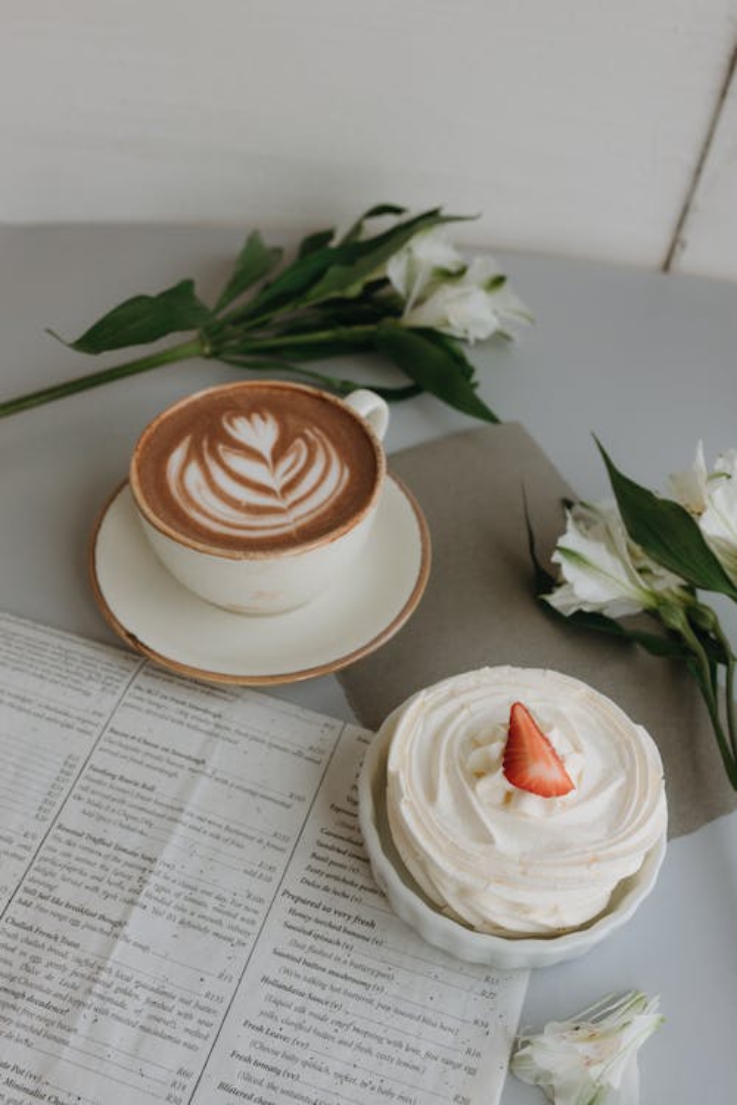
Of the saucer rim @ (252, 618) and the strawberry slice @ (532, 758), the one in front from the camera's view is the strawberry slice.
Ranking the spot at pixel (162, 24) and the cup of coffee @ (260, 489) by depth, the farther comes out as the spot at pixel (162, 24).
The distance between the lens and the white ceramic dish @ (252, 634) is 680mm.
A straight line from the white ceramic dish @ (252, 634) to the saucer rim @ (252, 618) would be 9mm long.
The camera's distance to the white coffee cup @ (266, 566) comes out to 645mm.
